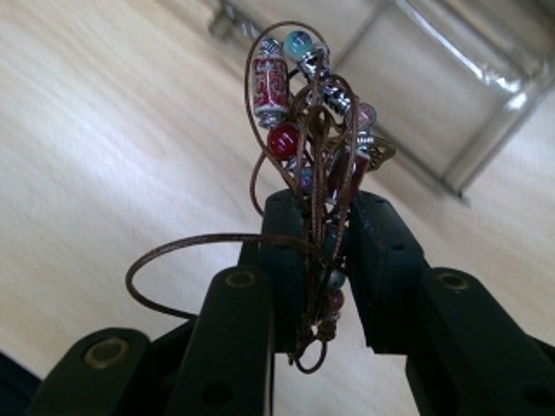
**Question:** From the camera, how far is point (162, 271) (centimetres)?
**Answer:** 19.2 cm

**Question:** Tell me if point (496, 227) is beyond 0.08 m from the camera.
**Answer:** yes

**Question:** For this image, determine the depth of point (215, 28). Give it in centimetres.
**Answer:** 17.6 cm

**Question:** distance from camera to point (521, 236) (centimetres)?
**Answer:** 17.8 cm

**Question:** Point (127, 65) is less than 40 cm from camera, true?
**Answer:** yes

